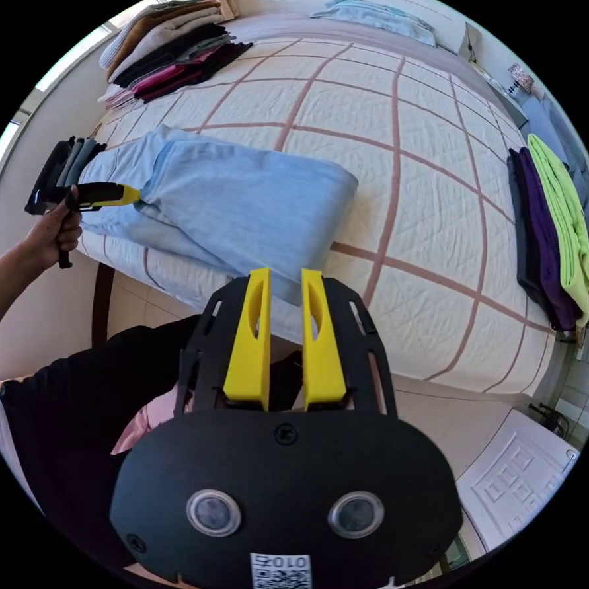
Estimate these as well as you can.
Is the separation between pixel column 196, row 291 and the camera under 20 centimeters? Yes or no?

no

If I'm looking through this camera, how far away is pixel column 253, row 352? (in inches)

~2.9 inches

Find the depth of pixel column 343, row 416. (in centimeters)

~4.9 centimeters

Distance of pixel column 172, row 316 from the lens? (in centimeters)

~93.8 centimeters

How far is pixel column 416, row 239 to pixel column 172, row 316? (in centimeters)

~115.7 centimeters

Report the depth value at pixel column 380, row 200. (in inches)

~8.9 inches

